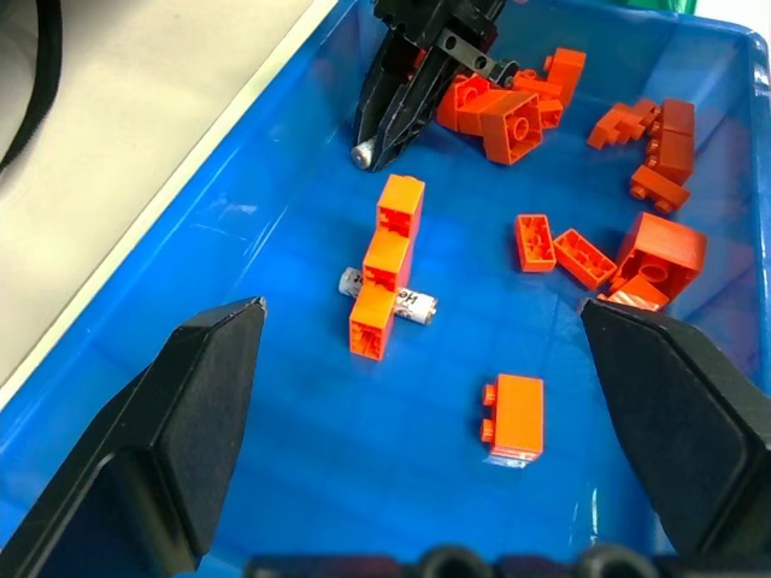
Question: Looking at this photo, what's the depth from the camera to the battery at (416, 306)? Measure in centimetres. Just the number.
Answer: 21.4

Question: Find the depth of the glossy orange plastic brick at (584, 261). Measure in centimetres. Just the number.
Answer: 23.0

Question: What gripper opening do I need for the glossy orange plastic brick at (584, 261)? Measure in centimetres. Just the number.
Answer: 1.8

